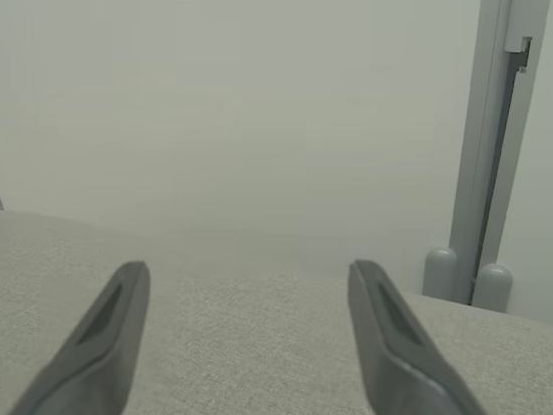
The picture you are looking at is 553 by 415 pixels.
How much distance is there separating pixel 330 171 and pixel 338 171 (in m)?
0.012

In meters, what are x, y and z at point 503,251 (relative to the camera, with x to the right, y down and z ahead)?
(0.272, 0.054, 0.616)

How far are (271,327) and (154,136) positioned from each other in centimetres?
55.4

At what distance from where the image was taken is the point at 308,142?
2.256 ft

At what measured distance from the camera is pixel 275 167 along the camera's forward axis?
0.729 meters

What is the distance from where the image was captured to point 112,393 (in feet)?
0.254

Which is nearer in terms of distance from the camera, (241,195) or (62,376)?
(62,376)

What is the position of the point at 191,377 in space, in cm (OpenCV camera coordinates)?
(-5.0, 9.9, 28.0)

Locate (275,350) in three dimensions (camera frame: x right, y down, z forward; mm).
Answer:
(-1, 89, 304)

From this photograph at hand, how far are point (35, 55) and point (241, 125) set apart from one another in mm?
421

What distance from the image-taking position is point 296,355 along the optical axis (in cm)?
30.0

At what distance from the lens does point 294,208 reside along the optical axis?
0.743 meters

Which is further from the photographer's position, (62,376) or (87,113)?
(87,113)

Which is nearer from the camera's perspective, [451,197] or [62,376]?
[62,376]

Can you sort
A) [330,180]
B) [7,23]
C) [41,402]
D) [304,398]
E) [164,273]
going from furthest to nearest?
[7,23], [330,180], [164,273], [304,398], [41,402]

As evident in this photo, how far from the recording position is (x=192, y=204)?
0.834 meters

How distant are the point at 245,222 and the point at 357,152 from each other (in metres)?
0.226

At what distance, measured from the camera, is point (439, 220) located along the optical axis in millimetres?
653

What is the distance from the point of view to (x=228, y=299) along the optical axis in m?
0.362

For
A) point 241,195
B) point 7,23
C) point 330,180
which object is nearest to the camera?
point 330,180

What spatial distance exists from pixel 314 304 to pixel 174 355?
111 millimetres

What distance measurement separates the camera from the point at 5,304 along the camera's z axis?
1.172ft

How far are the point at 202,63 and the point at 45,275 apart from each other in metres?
0.414
